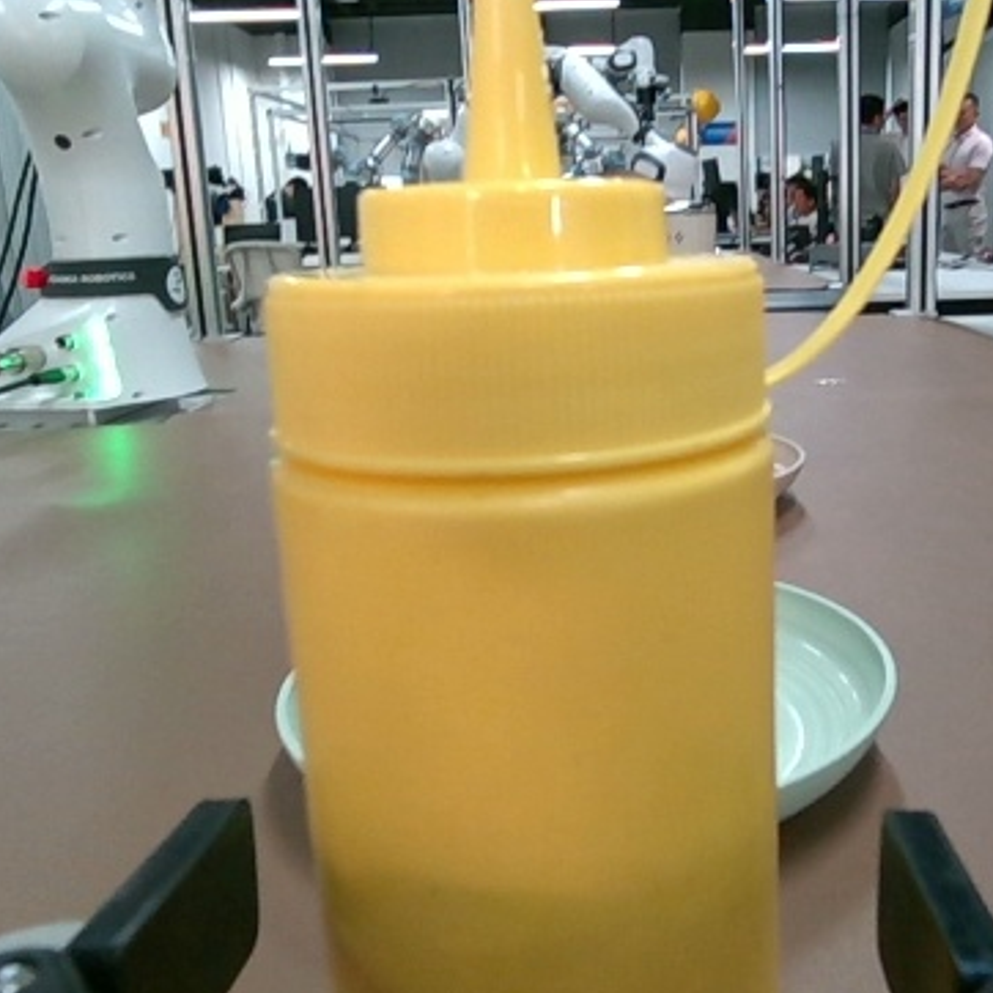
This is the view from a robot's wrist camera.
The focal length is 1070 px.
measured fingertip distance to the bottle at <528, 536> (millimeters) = 76
